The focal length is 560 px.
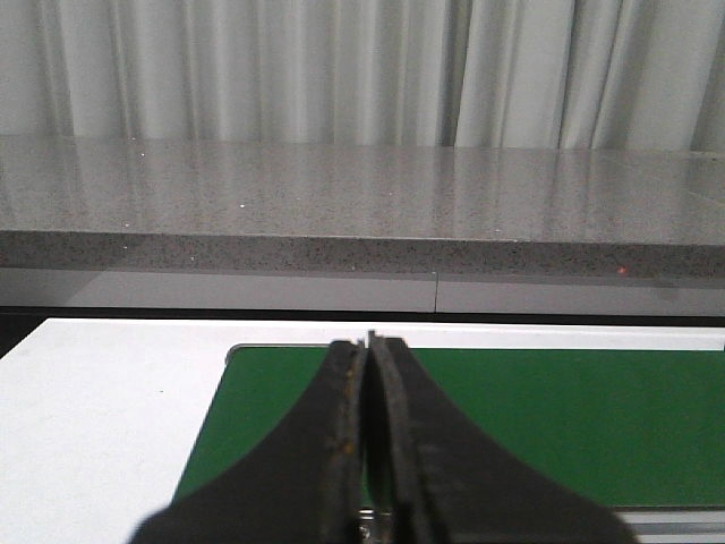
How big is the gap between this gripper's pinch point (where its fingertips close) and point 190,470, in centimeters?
21.0

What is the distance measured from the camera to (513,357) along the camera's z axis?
40.3cm

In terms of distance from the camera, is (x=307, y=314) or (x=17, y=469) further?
(x=307, y=314)

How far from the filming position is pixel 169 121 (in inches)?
42.03

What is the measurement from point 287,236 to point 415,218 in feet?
0.51

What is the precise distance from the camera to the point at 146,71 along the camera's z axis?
1.02 meters

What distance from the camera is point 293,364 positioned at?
388mm

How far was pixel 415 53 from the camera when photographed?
1033 millimetres

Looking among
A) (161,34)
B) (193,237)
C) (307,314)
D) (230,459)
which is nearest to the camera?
(230,459)

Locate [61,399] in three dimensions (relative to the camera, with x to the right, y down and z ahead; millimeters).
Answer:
(-245, 122, 457)

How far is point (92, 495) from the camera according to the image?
0.36 meters

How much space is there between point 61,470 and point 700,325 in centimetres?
61.6

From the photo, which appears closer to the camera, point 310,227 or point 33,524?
point 33,524

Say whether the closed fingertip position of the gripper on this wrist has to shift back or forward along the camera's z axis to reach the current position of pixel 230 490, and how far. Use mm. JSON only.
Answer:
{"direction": "back", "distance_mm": 55}

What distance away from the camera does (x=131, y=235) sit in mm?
566

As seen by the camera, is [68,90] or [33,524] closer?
[33,524]

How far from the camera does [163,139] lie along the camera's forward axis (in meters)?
1.07

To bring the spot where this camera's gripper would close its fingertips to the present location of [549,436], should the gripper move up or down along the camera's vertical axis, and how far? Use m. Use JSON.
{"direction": "down", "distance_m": 0.074}

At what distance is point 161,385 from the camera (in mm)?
478

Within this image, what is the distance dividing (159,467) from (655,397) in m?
0.33

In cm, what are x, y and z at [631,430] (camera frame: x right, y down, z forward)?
(15.6, 10.5, 32.8)

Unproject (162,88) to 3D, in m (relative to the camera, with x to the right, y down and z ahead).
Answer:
(-0.373, -0.297, 1.044)

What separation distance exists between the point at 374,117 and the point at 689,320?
64.5 cm

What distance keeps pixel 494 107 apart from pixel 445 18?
0.621 feet

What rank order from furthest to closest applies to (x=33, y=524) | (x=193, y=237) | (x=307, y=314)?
(x=307, y=314), (x=193, y=237), (x=33, y=524)

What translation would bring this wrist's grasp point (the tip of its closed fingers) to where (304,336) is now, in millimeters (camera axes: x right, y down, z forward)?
(-60, 56, 452)

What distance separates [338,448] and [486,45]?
3.477 feet
